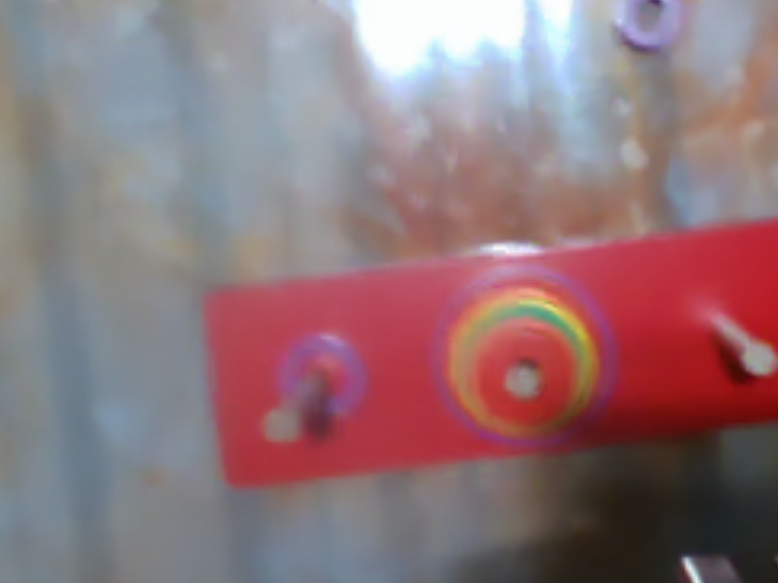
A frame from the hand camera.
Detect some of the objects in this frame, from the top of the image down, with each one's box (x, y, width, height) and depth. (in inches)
yellow ring: [448, 288, 154, 151], 15.2 in
purple ring: [275, 333, 93, 83], 16.5 in

